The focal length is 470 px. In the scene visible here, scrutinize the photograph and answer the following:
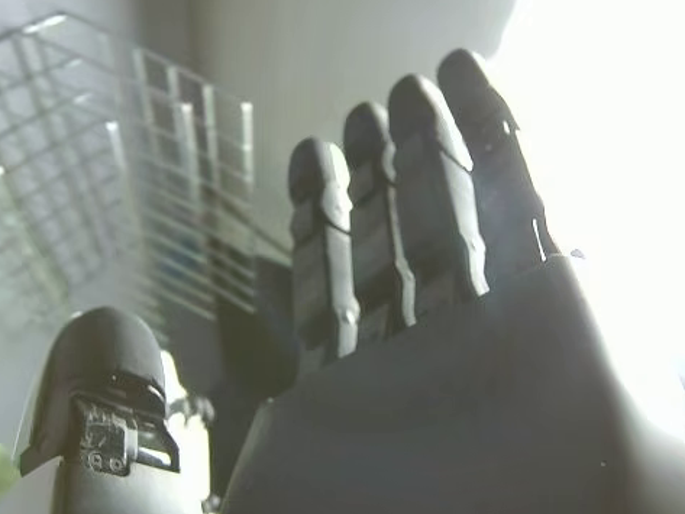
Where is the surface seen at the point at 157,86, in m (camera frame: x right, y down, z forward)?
(-0.173, -0.160, 0.461)

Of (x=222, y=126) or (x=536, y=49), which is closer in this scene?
(x=536, y=49)

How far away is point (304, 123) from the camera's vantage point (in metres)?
0.518

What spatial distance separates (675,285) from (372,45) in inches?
16.02

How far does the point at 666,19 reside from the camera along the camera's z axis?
33.6 cm

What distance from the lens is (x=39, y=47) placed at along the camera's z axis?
354mm

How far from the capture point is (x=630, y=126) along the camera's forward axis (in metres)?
0.396

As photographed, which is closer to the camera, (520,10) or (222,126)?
(520,10)

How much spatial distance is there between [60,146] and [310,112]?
22.9 cm

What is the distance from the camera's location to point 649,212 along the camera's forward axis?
44.4 cm

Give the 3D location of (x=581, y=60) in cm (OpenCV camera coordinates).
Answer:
(19.5, -16.1, 37.6)

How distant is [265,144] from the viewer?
55.7 centimetres

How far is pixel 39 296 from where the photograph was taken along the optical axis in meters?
0.484

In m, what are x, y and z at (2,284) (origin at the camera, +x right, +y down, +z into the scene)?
(-0.296, 0.024, 0.437)

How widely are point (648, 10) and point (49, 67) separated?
0.447 m

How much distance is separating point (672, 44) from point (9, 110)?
0.495m

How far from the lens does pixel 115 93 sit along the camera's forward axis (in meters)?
0.428

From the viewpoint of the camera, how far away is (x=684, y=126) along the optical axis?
381 millimetres

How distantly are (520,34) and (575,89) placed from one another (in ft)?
0.219

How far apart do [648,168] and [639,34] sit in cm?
12.4
